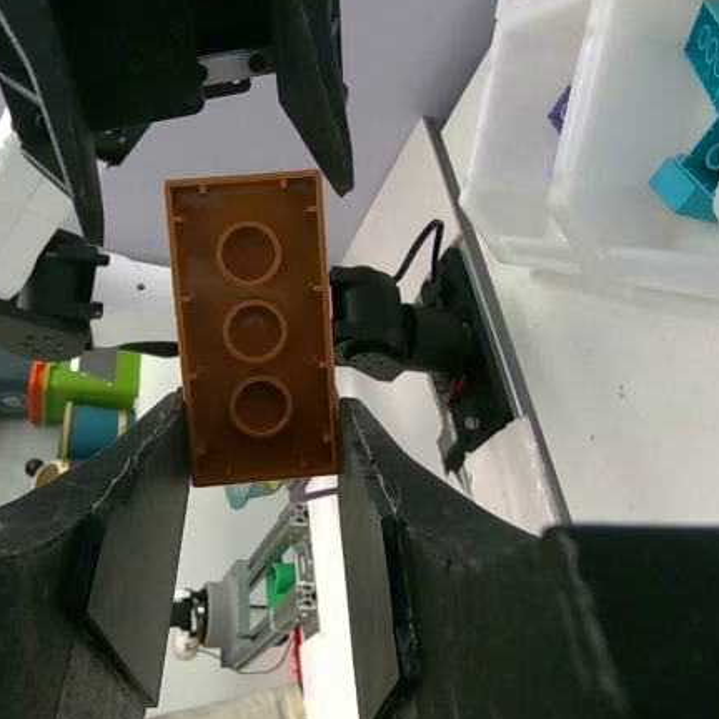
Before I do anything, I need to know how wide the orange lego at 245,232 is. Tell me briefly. In reality, the orange lego at 245,232 is 29 mm wide.
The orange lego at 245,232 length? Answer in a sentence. In the real world, the longest dimension of the orange lego at 245,232 is about 59 mm.
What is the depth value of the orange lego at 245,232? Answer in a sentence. The orange lego at 245,232 lies at roughly 124 mm from the camera.
